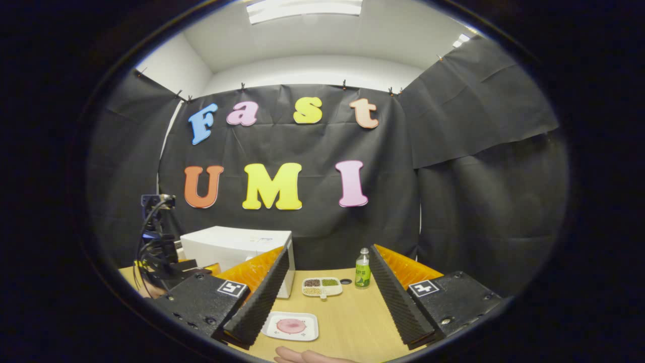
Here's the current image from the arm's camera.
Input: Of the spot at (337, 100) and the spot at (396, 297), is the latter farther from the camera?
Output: No
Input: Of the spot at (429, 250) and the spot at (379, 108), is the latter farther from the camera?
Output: Yes
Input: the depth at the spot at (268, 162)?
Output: 92.2cm
